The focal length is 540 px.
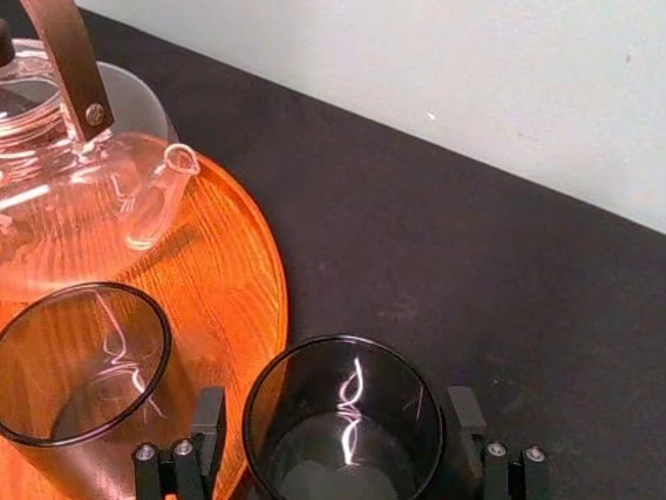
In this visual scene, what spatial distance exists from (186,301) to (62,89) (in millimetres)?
117

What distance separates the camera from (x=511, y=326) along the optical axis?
0.889 ft

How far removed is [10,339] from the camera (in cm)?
19.5

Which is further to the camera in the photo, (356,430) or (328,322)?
(328,322)

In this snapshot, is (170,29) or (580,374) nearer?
(580,374)

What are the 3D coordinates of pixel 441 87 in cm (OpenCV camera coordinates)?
(7.1, -10.7, 35.6)

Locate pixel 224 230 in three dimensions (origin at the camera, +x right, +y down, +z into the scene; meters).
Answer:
(-0.063, -0.012, 0.315)

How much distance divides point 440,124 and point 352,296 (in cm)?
15.6

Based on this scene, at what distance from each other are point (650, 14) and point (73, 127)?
0.275 meters

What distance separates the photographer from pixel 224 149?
0.378 meters

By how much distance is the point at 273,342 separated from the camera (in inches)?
10.27

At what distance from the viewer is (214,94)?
430 millimetres

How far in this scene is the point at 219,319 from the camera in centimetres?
27.1

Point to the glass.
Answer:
(343,448)

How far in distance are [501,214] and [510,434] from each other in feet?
0.456

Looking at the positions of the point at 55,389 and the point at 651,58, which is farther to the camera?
the point at 651,58

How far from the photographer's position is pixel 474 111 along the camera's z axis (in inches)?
13.90

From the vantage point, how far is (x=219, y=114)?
40.8 cm
